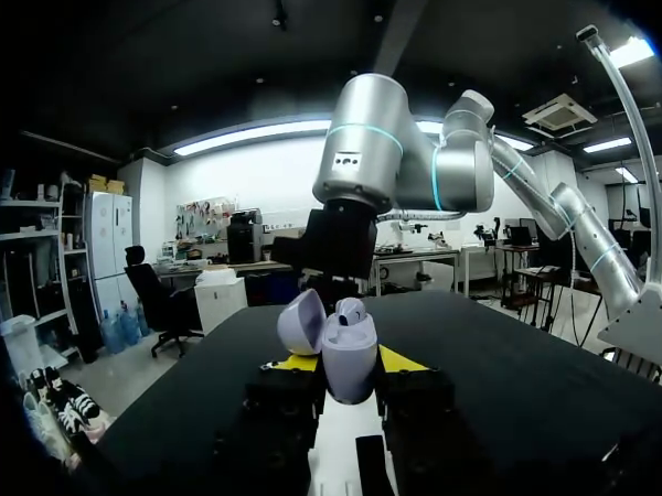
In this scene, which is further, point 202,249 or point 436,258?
point 202,249

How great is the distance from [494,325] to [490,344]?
0.295 feet

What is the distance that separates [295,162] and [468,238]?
277.1 cm

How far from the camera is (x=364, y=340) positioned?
92mm

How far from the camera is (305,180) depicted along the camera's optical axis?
3.170 m

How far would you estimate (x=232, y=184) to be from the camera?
10.425 ft

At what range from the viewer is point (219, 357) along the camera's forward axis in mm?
368

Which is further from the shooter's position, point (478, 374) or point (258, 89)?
point (258, 89)

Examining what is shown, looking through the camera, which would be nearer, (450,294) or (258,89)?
(450,294)

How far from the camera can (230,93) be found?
2486mm

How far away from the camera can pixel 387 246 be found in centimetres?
263.3

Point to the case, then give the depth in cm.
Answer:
[348,364], 8.6 cm

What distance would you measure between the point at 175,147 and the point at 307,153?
6.661 ft

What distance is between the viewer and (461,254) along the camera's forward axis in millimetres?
2584

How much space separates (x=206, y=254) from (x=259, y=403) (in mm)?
3549

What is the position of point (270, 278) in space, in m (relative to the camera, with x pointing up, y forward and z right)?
(-0.364, 2.779, -0.741)

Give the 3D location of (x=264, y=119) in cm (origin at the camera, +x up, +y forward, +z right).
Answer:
(174.1, 273.2, -93.8)

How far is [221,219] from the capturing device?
313.1 centimetres
